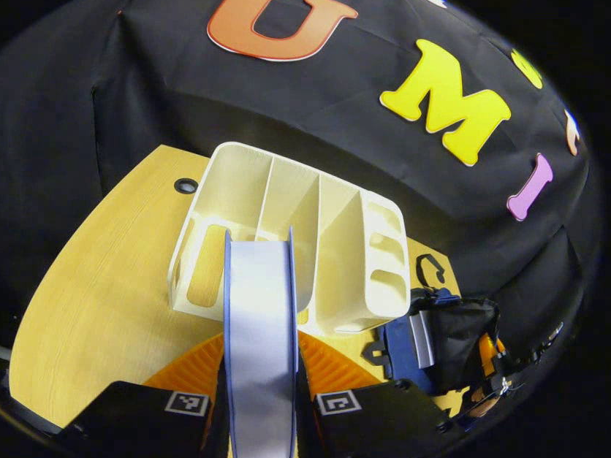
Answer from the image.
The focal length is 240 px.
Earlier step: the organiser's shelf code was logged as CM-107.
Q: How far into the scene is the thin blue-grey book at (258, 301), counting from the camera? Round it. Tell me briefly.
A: Estimated at 4 inches.
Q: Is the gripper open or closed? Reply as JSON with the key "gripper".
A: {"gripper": "closed"}
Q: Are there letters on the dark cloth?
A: Yes, there are large letters on the dark cloth.
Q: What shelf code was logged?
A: The logged shelf code was CM-107.
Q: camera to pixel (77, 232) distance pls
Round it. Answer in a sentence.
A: The depth is 10 inches.
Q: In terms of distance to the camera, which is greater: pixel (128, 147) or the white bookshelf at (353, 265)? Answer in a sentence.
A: Pixel (128, 147), it's more distant.
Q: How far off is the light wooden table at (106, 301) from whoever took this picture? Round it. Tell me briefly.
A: Roughly 9 inches from the viewpoint.
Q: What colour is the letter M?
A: The letter M is yellow.
